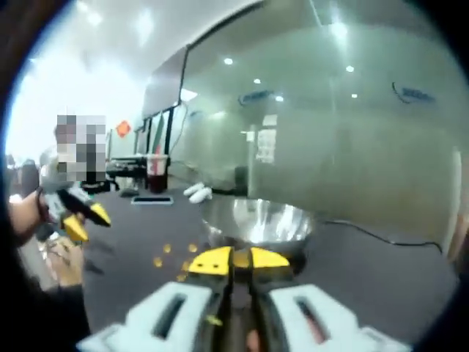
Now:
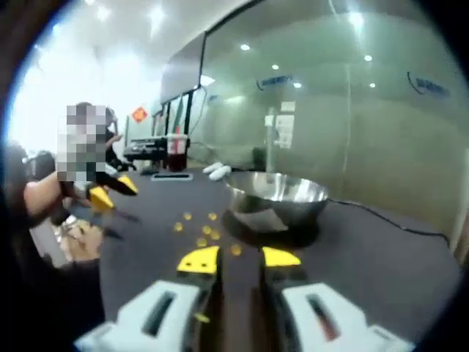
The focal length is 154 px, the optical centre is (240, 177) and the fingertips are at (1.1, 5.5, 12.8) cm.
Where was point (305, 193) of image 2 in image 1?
[289, 222]
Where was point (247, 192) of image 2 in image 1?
[224, 231]
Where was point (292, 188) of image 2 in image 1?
[274, 216]
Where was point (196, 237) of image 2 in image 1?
[177, 273]
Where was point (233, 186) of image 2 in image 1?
[210, 223]
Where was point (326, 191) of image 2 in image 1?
[313, 217]
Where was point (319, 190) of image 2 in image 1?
[304, 217]
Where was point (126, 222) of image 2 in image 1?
[105, 254]
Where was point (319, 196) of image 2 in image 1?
[303, 225]
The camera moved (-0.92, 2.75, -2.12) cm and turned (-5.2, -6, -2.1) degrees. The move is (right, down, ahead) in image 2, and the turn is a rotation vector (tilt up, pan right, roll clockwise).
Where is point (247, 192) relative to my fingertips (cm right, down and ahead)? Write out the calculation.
Same point in image 1: (224, 231)
Lens distortion: too large to triangulate
Depth by eye ≈ 33.5 cm
Right of the camera = (x − centre x) × depth / focal length = (247 − 240) × 33.5 / 154 = 1.5 cm
Down from the camera = (y − centre y) × depth / focal length = (192 − 177) × 33.5 / 154 = 3.3 cm
From the fingertips = (right, down, depth) − fingertips = (1.5, 3.3, 33.5) − (1.1, 5.5, 12.8) = (0.4, -2.2, 20.7) cm
Between the fingers? no
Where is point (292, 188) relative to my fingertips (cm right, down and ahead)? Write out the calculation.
Same point in image 1: (274, 216)
Lens distortion: too large to triangulate
Depth by eye ≈ 32.9 cm
Right of the camera ≈ 11.3 cm
Down from the camera ≈ 2.3 cm
From the fingertips = (right, down, depth) − fingertips = (11.3, 2.3, 32.9) − (1.1, 5.5, 12.8) = (10.2, -3.2, 20.1) cm
Between the fingers? no
